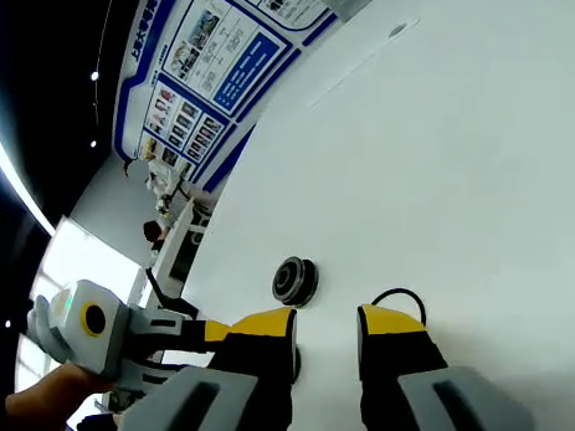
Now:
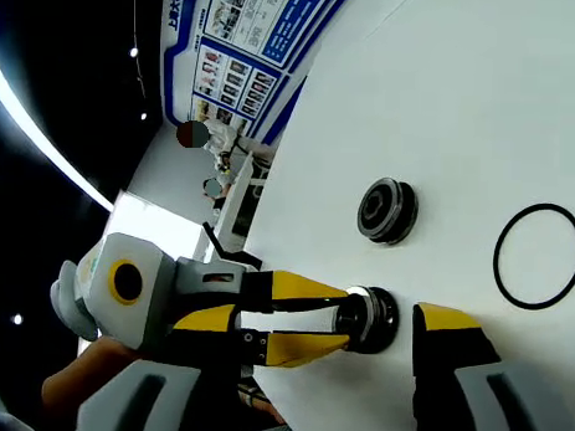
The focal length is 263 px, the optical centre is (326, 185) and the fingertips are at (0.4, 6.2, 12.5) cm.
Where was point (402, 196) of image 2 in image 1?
[304, 272]
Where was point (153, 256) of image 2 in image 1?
[112, 301]
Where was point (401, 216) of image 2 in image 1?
[303, 288]
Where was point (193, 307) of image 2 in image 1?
[147, 345]
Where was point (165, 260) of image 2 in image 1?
[121, 305]
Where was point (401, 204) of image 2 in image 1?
[303, 278]
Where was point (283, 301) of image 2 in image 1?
[212, 342]
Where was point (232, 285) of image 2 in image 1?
[174, 329]
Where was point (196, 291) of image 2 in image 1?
[146, 332]
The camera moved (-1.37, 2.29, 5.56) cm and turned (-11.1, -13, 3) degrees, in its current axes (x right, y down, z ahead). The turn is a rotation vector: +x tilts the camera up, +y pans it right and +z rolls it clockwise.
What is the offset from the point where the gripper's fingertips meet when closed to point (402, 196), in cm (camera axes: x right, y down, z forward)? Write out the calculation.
In image 1: (304, 272)
Lens distortion: too large to triangulate
Estimated depth ≈ 15.5 cm
Right of the camera = (x − centre x) × depth ÷ focal length = (402 − 326) × 15.5 ÷ 263 = 4.5 cm
Down from the camera = (y − centre y) × depth ÷ focal length = (196 − 185) × 15.5 ÷ 263 = 0.6 cm
Offset = (right, down, depth) − fingertips = (4.5, 0.6, 15.5) − (0.4, 6.2, 12.5) = (4.1, -5.6, 3.0) cm
Between the fingers? no
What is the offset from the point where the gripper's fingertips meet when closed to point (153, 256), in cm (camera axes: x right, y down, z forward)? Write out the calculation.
In image 1: (112, 301)
Lens distortion: too large to triangulate
Estimated depth ≈ 13.6 cm
Right of the camera ≈ -11.0 cm
Down from the camera ≈ 4.5 cm
Offset = (right, down, depth) − fingertips = (-11.0, 4.5, 13.6) − (0.4, 6.2, 12.5) = (-11.4, -1.7, 1.1) cm
Between the fingers? no
